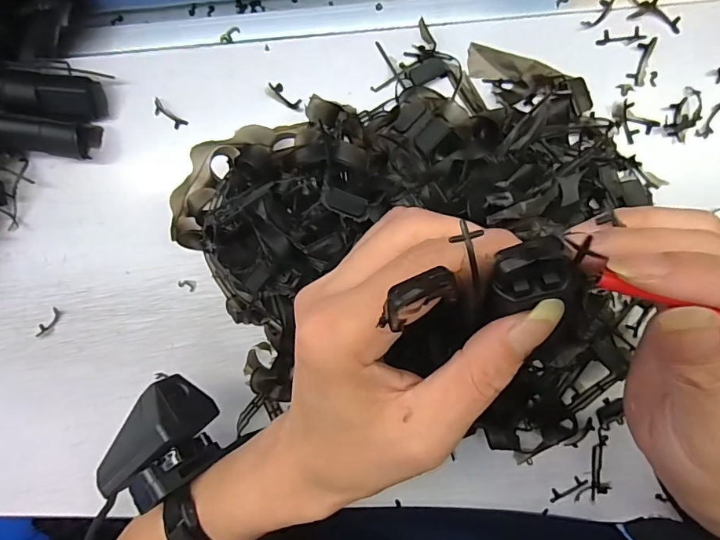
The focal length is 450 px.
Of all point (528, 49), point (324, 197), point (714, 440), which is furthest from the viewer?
point (528, 49)

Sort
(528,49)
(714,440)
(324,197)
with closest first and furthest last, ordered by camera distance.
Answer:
(714,440) < (324,197) < (528,49)

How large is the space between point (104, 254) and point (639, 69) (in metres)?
0.335

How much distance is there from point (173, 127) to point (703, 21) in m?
0.304

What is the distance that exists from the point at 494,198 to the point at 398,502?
20.0 cm

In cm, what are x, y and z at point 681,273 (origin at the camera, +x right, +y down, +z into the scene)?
(8.2, 0.1, 11.4)

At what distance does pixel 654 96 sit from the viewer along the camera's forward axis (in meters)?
0.248

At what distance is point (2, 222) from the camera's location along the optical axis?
29.1 centimetres

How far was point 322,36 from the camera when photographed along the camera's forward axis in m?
0.264

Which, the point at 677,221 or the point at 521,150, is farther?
the point at 521,150

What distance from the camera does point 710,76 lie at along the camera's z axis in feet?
0.801

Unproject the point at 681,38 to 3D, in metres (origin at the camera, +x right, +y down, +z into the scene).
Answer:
(0.175, -0.126, 0.244)

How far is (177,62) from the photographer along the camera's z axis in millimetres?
273

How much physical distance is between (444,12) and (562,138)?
98mm

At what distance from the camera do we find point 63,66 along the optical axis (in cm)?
26.4

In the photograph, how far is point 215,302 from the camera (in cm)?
28.8

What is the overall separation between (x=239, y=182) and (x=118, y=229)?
4.01 inches

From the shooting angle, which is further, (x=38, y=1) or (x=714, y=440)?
(x=38, y=1)

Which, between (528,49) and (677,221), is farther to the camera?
(528,49)

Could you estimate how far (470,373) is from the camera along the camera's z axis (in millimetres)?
136

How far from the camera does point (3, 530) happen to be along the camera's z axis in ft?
2.872

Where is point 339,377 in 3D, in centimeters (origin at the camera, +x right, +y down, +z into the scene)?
(-0.6, 3.3, 13.7)

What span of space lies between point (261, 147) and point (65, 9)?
0.484 ft
